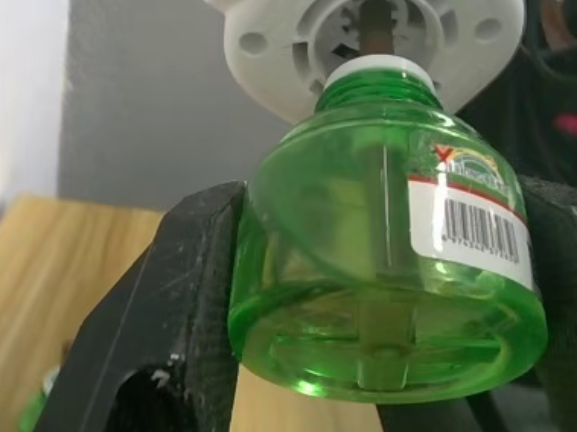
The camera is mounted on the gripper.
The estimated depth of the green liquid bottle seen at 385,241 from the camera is 67 mm.
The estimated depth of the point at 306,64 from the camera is 126 mm.
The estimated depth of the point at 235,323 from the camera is 75 mm.
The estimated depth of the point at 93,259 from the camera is 493 mm.
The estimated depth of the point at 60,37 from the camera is 647 mm.
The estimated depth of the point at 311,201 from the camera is 74 mm.
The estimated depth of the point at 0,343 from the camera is 397 mm.
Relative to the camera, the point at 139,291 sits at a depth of 70 mm.
